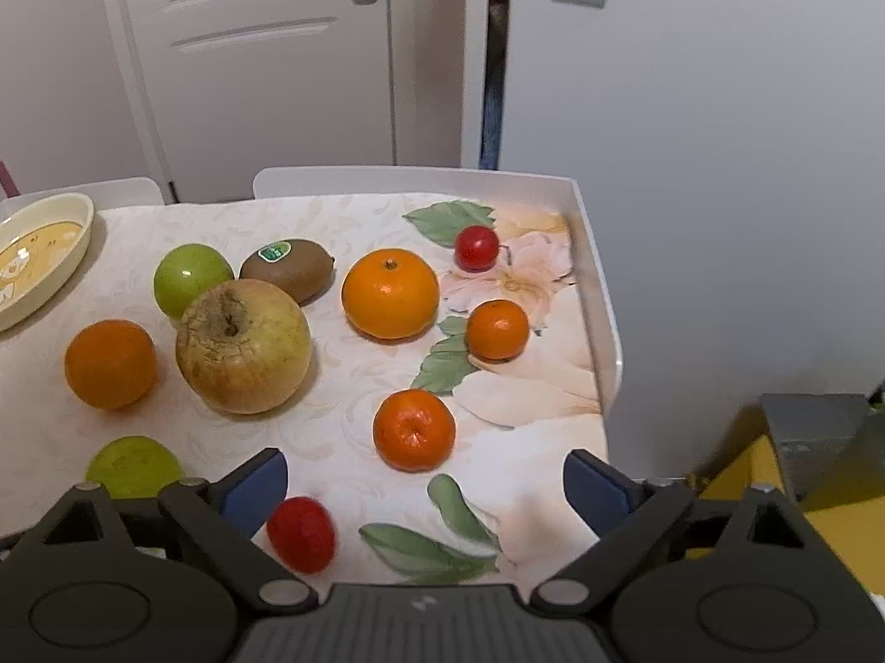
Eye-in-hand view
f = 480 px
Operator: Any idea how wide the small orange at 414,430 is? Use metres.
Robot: roughly 0.039 metres
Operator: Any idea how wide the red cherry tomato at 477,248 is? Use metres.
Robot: roughly 0.032 metres
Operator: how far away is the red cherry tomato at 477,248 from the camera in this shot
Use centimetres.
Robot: Around 32.5 centimetres.
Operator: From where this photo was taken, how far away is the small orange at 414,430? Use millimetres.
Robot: The camera is 218 millimetres from the small orange at 414,430.
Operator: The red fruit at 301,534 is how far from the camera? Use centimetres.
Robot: The red fruit at 301,534 sits about 19.0 centimetres away.
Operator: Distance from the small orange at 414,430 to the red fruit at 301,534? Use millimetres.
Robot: That's roughly 71 millimetres.
